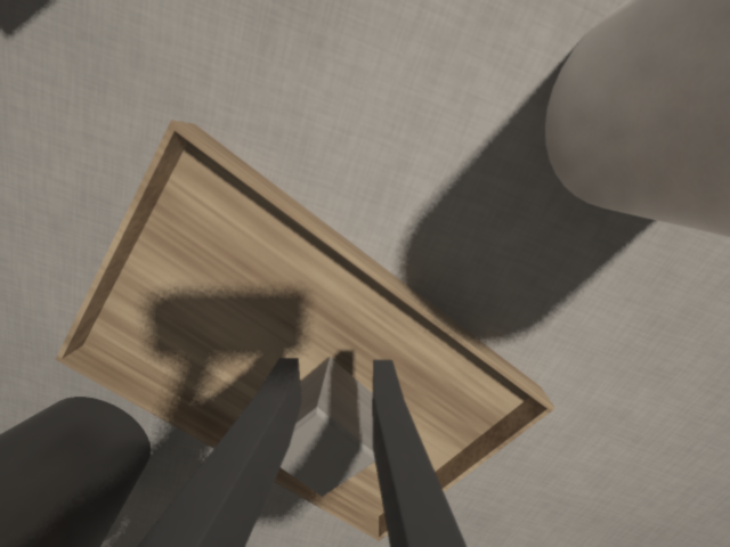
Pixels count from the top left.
Please compute the straight-line distance between the cup at pixel (x=69, y=473) and the block at pixel (x=331, y=430). [cm] Round it. Number only.
11
What's the depth to the tray at pixel (x=270, y=296)? [cm] Round it. Number only.
13
In this image, is the block at pixel (x=331, y=430) over 22cm away from the camera?
No
Please tell me the depth of point (x=476, y=264) as seen from the camera. [cm] Round it. Number only.
13
Checking: how far is the cup at pixel (x=69, y=473) from my camera right now? [cm] Round it. Number only.
13
